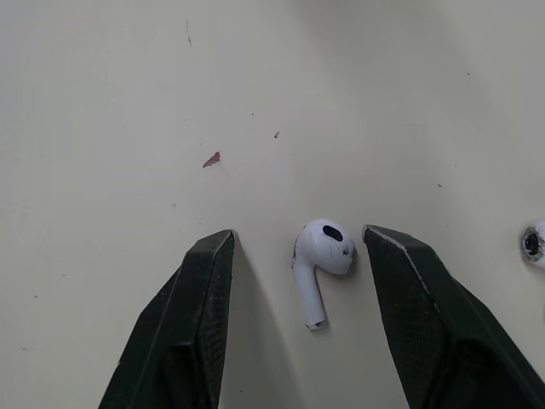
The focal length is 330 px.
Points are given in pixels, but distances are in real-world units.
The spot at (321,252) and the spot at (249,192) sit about 3.0cm from each other.
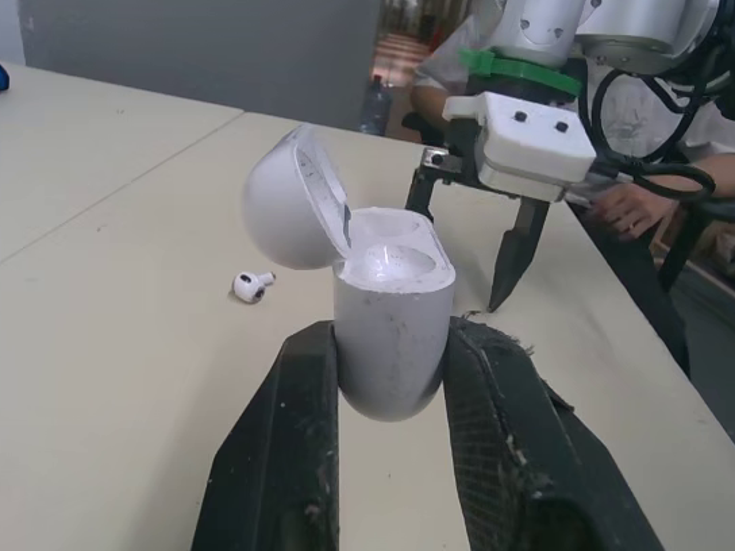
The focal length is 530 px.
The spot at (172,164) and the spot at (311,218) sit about 42.2cm from each other.
